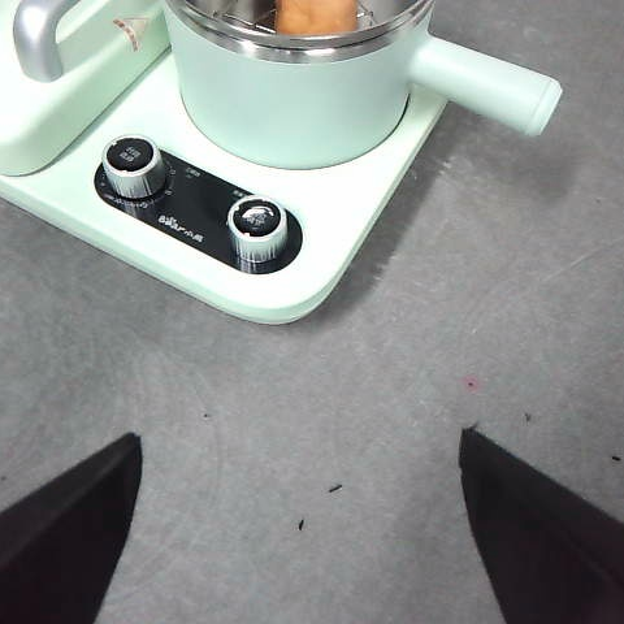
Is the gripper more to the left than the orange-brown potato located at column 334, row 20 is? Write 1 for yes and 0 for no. 1
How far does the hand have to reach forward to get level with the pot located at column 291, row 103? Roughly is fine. Something like 0.23 m.
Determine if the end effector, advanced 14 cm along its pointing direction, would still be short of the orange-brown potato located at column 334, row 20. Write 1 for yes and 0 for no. 1
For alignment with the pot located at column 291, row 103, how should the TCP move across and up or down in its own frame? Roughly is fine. Go 0.01 m to the left and 0.06 m up.
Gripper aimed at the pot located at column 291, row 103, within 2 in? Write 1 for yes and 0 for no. 0
